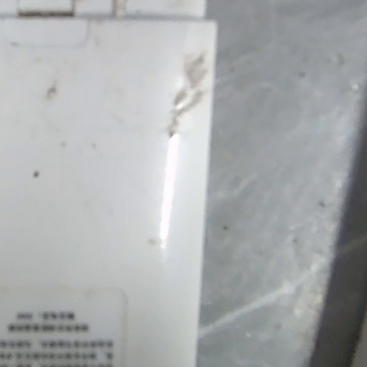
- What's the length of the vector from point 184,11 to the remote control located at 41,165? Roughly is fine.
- 33 millimeters.
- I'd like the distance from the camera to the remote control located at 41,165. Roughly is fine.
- 72 millimeters.
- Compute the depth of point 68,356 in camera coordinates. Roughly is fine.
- 79 millimeters.
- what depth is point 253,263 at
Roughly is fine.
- 102 millimeters.
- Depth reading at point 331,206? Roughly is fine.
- 101 millimeters.
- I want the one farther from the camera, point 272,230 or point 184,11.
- Point 272,230.
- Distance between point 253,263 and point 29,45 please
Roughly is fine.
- 61 millimeters.
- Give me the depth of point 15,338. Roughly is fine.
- 76 millimeters.
